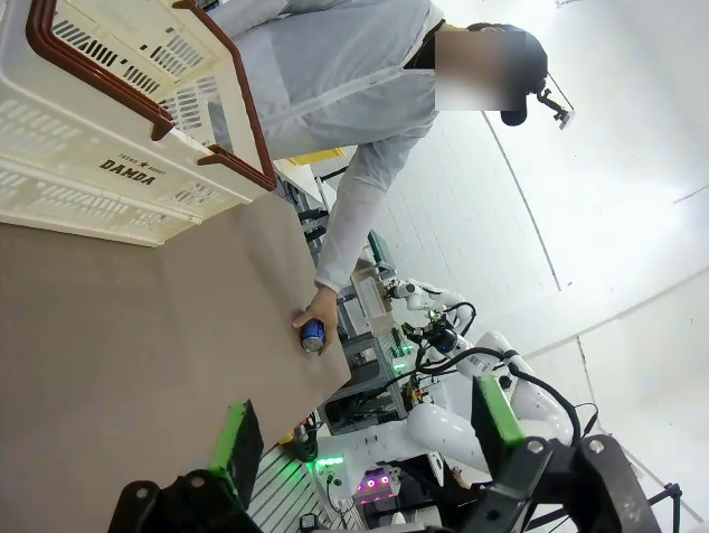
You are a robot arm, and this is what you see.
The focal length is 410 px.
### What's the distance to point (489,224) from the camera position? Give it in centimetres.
432.1 centimetres

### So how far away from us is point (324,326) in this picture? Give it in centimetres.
100.0 centimetres

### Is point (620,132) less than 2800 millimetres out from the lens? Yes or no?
no

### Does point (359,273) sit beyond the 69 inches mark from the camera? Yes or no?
yes

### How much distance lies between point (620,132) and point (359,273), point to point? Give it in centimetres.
347.7 centimetres

